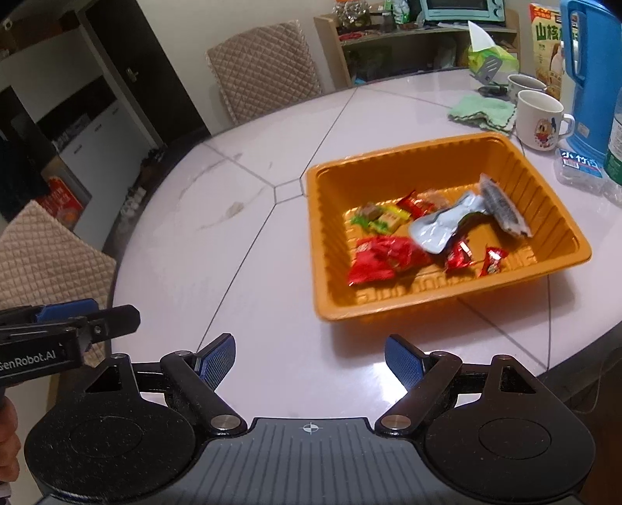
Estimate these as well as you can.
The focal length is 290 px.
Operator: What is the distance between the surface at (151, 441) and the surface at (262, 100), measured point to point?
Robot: The segment joining the surface at (151, 441) and the surface at (262, 100) has a length of 137.2 cm.
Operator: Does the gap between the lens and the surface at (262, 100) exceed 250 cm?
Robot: No.
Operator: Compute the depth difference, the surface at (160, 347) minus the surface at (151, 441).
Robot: The camera's distance to the surface at (160, 347) is greater than its distance to the surface at (151, 441) by 30.4 cm.
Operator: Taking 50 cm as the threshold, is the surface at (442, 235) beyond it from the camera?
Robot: No.
